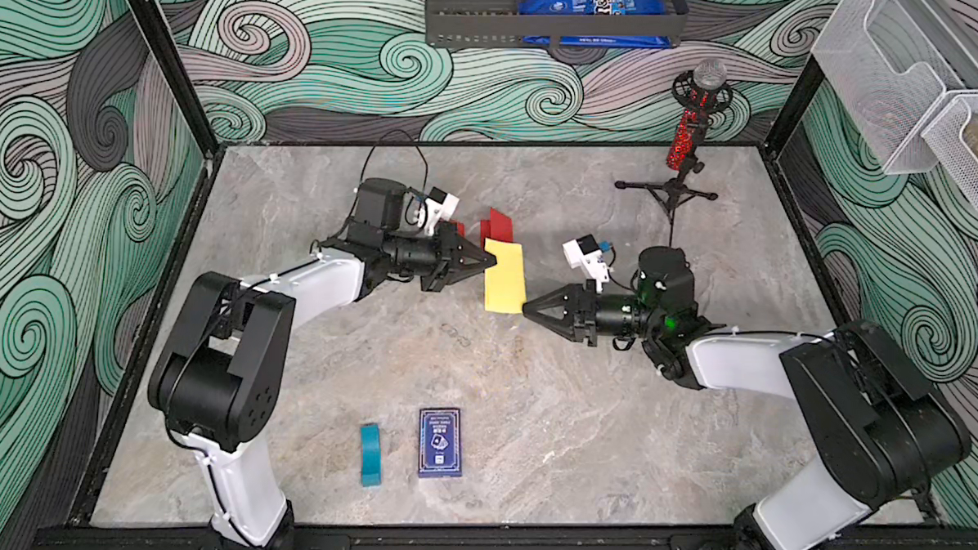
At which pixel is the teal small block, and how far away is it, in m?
(370, 435), 0.840 m
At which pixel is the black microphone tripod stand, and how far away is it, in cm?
(671, 194), 107.7 cm
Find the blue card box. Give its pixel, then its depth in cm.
(439, 431), 84.6 cm
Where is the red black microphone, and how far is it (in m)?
(704, 90), 0.969 m
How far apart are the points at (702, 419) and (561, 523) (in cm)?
26.0
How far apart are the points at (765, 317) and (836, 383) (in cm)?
54.3
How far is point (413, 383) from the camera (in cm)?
90.9
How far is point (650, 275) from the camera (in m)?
0.72
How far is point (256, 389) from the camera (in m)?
0.49
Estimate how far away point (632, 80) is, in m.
1.16
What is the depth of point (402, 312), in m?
0.99
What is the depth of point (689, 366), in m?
0.69
